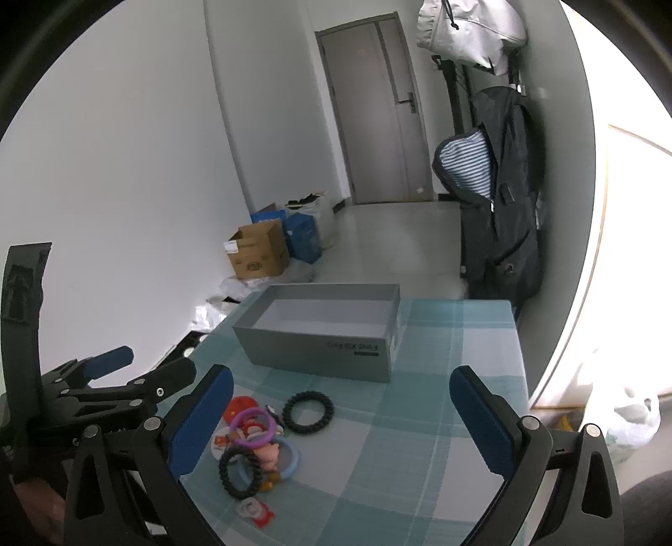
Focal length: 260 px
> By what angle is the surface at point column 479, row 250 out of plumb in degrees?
6 degrees
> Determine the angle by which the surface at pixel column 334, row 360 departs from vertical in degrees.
1 degree
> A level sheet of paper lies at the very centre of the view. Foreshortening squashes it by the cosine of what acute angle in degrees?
64 degrees
